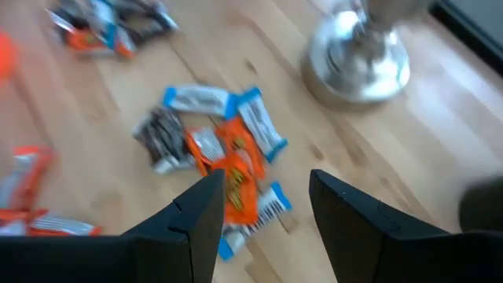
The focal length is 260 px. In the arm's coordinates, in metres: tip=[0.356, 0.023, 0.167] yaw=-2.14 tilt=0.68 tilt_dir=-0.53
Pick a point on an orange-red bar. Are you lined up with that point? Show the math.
Orange-red bar: pixel (240, 185)
Going straight down, the gripper lands at: (266, 208)
Gap right in the image ~ -0.027 m
Gap up in the image ~ 0.023 m
Image right, in the arm's axes = (cos(yaw), sin(yaw)) = (cos(-2.14), sin(-2.14)) = (-0.539, -0.842)
Image up, in the arm's axes = (-sin(yaw), cos(yaw)) = (0.842, -0.539)
Move = gap right * image right + gap up * image up = -0.027 * (-0.539, -0.842) + 0.023 * (0.842, -0.539) = (0.034, 0.010) m
Target = tip + move = (0.356, 0.023) + (0.034, 0.010) = (0.390, 0.033) m
Length of the move = sqrt(0.034**2 + 0.010**2) = 0.035 m
Lined up (within 0.02 m)? 0.035 >= 0.02, so no
